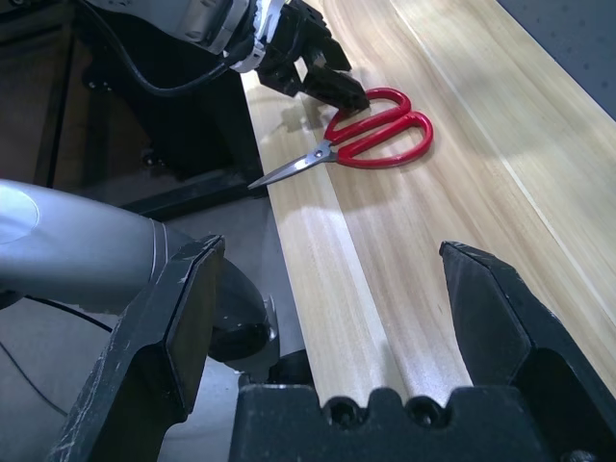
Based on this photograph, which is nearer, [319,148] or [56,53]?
[319,148]

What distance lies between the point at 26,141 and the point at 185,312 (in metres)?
1.54

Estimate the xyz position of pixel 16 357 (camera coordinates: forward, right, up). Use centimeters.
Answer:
(99.5, -75.3, -33.5)

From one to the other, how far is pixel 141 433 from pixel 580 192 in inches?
12.97

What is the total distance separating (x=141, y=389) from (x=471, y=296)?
0.08 meters

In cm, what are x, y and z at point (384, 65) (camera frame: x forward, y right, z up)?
(38.8, 8.5, 17.0)

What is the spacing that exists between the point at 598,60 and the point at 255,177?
0.79 meters

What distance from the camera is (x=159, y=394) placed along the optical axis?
0.08 meters

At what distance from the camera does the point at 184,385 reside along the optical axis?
87 mm

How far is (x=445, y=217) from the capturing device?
29.2 cm

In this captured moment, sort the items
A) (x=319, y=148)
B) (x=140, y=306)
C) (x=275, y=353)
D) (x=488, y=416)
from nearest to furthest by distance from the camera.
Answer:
(x=488, y=416)
(x=140, y=306)
(x=319, y=148)
(x=275, y=353)

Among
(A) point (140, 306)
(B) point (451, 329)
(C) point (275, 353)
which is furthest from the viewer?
(C) point (275, 353)

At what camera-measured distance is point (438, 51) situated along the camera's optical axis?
38.6 cm

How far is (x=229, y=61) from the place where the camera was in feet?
0.98

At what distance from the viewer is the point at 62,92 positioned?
55.12 inches

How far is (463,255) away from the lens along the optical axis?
4.26 inches

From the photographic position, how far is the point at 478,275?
0.327ft

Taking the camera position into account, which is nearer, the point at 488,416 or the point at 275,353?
the point at 488,416

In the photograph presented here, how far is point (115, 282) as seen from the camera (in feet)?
1.09

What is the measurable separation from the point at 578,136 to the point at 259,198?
0.87 m

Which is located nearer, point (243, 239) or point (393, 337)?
point (393, 337)

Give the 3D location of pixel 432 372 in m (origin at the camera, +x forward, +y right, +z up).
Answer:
(0.242, 0.084, -0.091)

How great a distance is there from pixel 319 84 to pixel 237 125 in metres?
0.57
